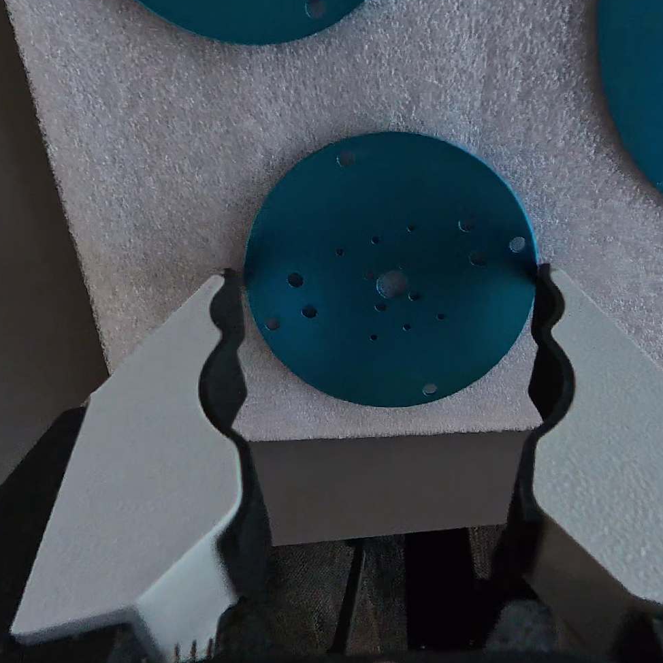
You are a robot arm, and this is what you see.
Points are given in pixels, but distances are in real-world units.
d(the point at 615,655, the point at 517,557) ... 1.8 centimeters
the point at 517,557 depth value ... 7.8 centimeters
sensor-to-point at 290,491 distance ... 18.9 centimeters
